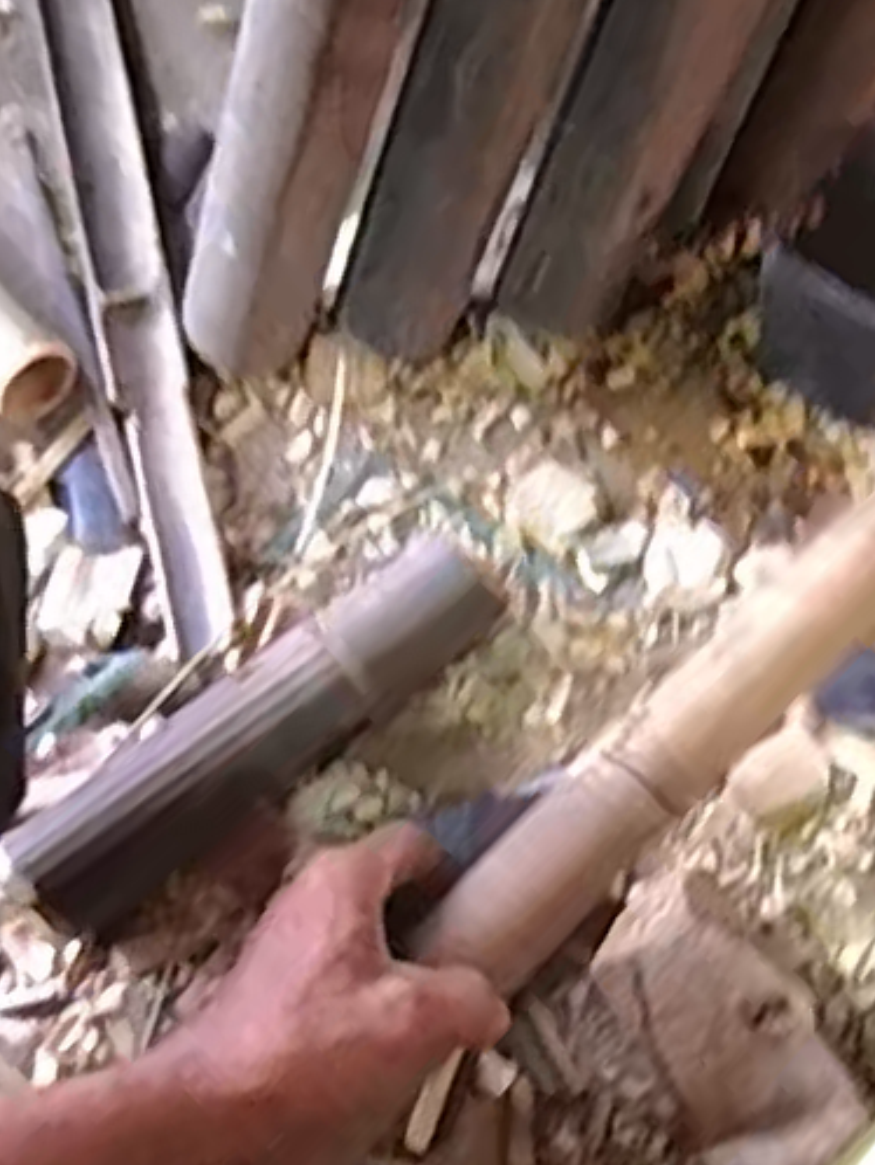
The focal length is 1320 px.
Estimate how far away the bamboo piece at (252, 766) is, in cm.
65.3
